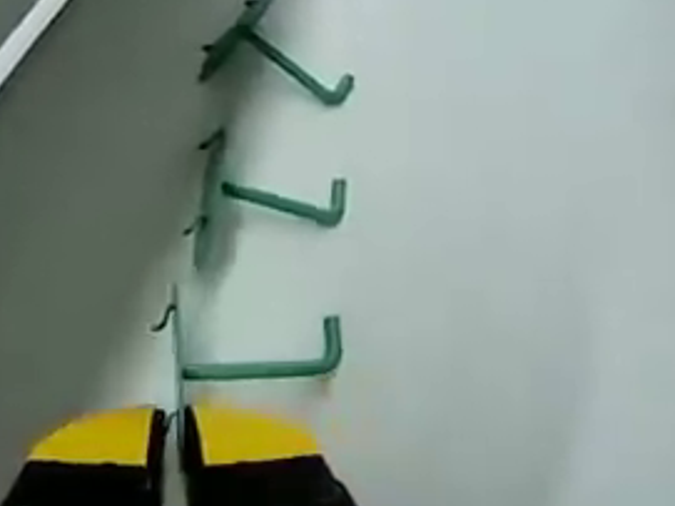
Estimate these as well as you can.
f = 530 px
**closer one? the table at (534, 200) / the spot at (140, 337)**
The spot at (140, 337) is nearer the lens.

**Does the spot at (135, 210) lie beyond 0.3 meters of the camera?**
no

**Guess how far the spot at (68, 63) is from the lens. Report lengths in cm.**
That's 15.5 centimeters.

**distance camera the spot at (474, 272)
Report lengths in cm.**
Estimated at 16.2 centimeters.

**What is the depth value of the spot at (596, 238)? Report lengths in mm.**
About 177 millimeters.

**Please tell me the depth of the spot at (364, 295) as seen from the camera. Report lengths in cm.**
Depth: 15.2 centimeters.

